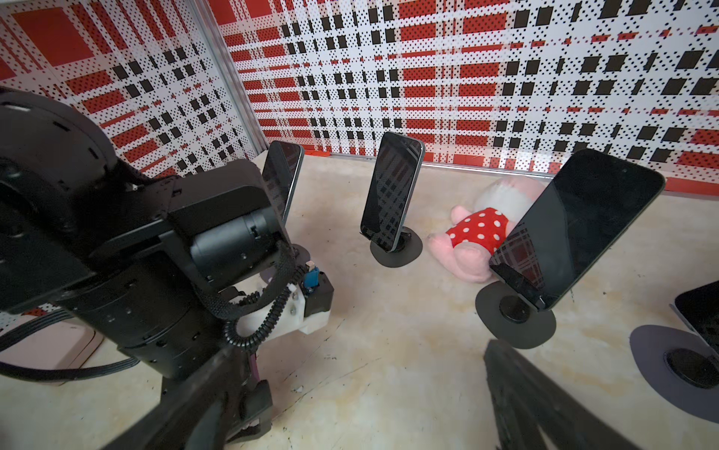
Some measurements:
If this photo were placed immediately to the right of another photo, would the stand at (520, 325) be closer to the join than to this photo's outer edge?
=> no
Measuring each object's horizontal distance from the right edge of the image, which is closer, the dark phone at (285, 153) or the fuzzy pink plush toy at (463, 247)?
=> the fuzzy pink plush toy
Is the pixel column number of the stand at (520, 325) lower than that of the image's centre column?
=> no
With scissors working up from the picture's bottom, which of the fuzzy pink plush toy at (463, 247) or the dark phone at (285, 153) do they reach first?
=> the fuzzy pink plush toy
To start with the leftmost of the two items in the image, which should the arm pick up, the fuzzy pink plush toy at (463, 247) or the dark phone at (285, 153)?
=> the dark phone
